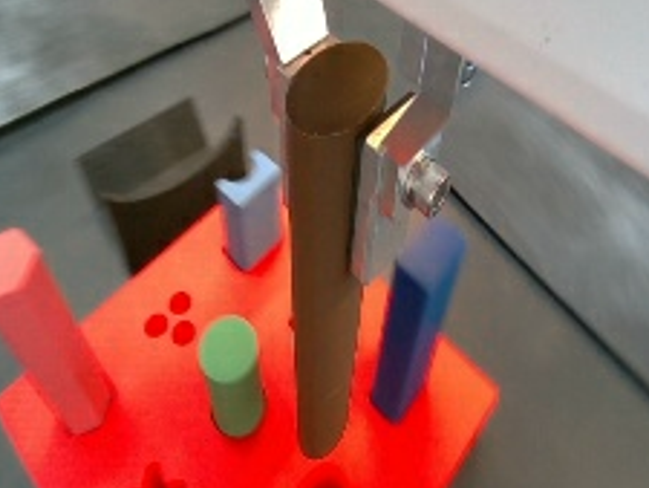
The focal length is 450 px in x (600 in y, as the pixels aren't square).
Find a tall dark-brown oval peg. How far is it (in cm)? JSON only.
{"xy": [327, 258], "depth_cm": 14.4}
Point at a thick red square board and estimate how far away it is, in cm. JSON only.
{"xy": [428, 460], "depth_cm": 26.8}
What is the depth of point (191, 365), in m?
0.30
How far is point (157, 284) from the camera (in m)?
0.33
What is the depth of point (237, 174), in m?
0.40
